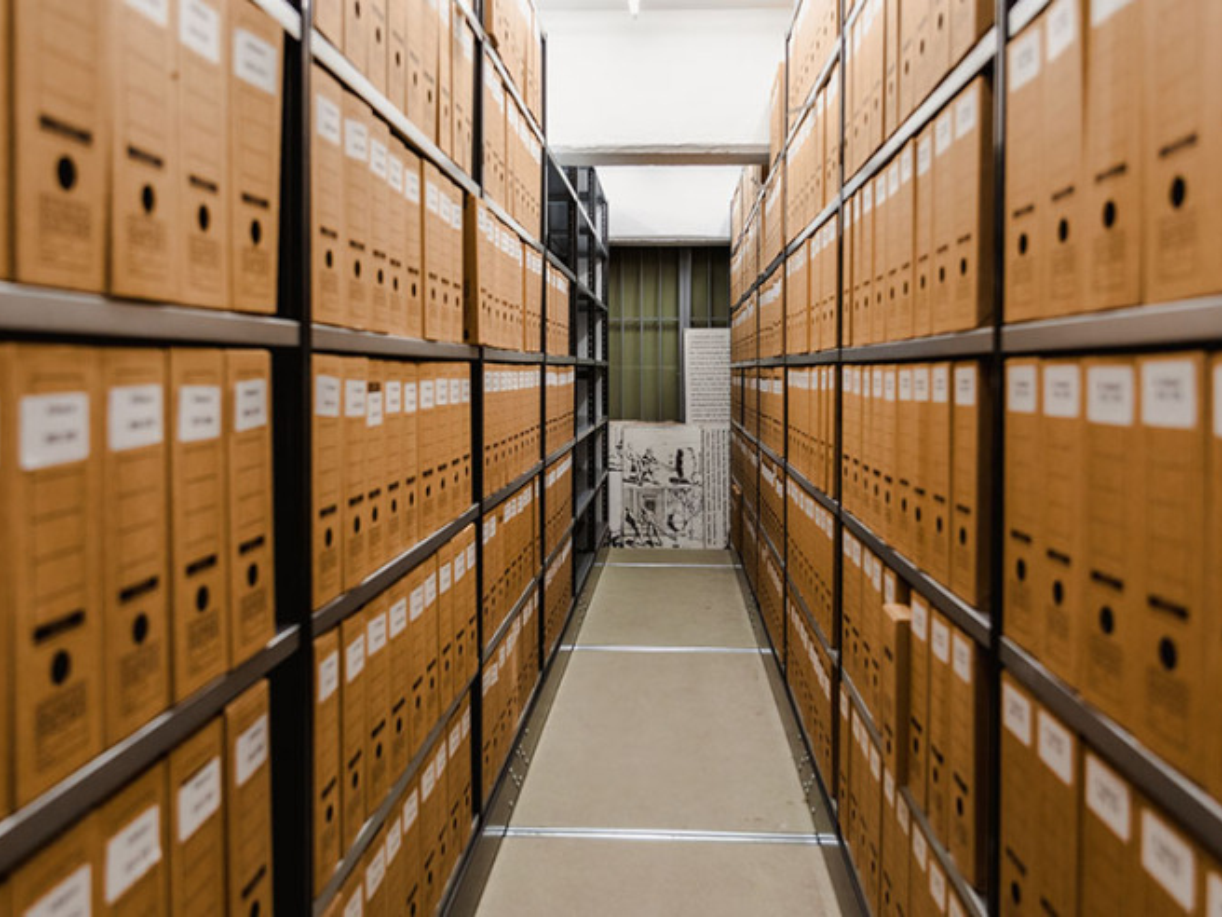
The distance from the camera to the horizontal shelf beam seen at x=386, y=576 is 1.68 m.
